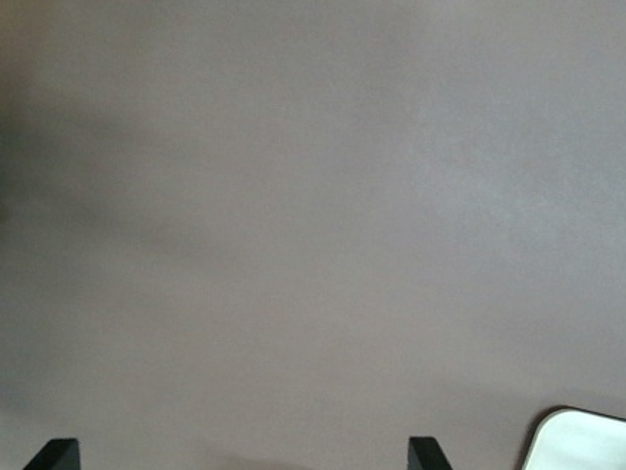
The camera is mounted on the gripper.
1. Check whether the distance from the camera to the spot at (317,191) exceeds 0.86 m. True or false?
False
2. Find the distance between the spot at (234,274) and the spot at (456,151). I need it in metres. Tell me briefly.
approx 0.232 m
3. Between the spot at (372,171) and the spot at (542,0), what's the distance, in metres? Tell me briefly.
About 0.205 m apart.
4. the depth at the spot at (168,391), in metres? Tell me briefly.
Approximately 0.546 m.
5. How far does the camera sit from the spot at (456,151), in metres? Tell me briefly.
It's about 0.505 m away.
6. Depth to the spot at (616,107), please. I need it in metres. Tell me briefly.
About 0.497 m.
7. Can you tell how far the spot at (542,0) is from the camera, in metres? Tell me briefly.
That's 0.483 m.
